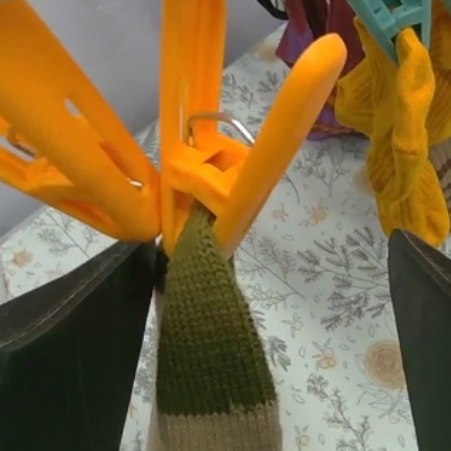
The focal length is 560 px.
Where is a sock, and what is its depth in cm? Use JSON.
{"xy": [219, 423], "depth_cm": 11.2}
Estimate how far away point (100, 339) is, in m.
0.104
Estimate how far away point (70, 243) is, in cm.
59.1
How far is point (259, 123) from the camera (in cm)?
63.5
